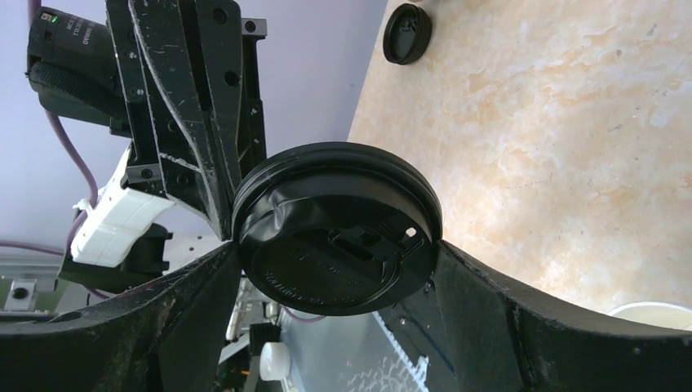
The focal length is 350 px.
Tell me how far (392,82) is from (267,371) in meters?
0.764

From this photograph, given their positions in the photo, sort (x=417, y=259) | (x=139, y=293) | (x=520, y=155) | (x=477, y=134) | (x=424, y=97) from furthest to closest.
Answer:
(x=424, y=97) > (x=477, y=134) > (x=520, y=155) > (x=417, y=259) > (x=139, y=293)

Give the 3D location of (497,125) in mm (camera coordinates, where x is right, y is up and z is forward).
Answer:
(183, 88, 426)

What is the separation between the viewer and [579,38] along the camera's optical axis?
0.346 metres

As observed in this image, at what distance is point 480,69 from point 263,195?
42.4 cm

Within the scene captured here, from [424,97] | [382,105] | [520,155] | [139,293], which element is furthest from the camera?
[382,105]

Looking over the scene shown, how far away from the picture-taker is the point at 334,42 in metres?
0.743

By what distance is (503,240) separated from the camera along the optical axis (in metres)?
0.402

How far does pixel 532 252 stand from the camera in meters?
0.368

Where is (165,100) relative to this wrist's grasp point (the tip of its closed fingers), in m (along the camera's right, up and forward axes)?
(-0.079, 0.066, 0.012)

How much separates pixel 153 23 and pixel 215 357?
15.1cm

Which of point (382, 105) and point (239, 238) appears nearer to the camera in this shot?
point (239, 238)

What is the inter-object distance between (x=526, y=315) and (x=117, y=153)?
791 mm

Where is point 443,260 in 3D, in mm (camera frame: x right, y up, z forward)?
(37, -24, 133)

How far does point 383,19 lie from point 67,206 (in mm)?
726

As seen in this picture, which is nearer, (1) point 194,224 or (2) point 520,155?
(2) point 520,155

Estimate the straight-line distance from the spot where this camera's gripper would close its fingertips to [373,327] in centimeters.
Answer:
50.3

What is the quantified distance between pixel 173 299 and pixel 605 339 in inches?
3.51

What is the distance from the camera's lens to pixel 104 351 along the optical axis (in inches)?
2.43

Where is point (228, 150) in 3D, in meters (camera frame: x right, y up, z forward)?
(-0.053, 0.021, 0.157)

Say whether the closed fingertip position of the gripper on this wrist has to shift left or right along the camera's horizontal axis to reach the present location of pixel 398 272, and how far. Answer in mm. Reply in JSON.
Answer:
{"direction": "right", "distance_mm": 24}

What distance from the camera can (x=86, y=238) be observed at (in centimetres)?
38.8

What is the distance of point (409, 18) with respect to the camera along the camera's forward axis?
568mm

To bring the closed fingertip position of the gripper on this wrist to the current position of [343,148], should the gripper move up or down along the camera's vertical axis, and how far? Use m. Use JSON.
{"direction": "up", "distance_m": 0.039}

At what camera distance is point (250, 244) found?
0.130m

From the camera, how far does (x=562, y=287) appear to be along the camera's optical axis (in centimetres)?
33.6

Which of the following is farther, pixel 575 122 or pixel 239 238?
pixel 575 122
